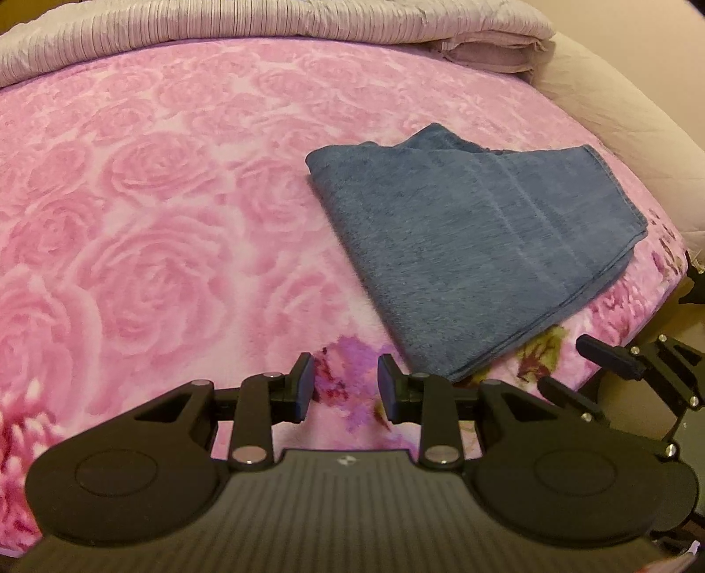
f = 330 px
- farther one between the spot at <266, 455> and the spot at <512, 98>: The spot at <512, 98>
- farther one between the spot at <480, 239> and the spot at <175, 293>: The spot at <480, 239>
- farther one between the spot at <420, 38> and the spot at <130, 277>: The spot at <420, 38>
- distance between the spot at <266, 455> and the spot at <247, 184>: 0.259 m
